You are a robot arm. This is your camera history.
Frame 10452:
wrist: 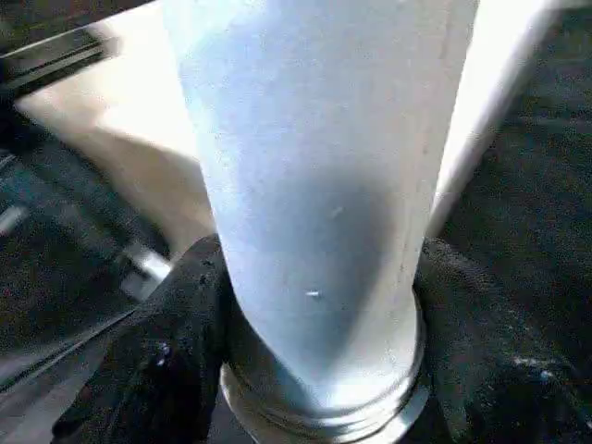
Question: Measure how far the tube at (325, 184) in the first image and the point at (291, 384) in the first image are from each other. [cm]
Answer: 5 cm

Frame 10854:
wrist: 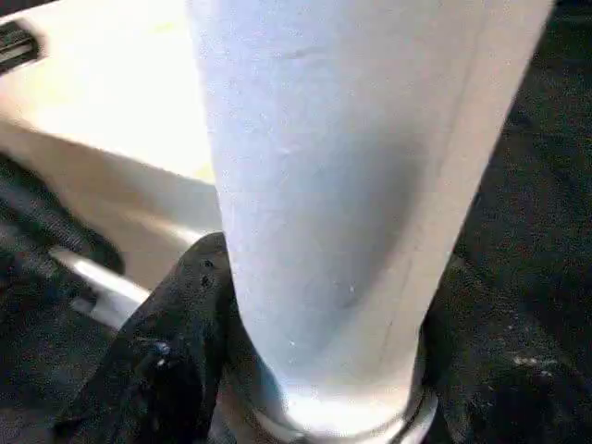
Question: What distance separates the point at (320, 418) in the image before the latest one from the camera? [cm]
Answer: Approximately 8 cm.

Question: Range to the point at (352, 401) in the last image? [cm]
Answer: It's about 8 cm away.

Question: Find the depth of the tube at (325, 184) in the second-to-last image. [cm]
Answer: About 5 cm from the camera.

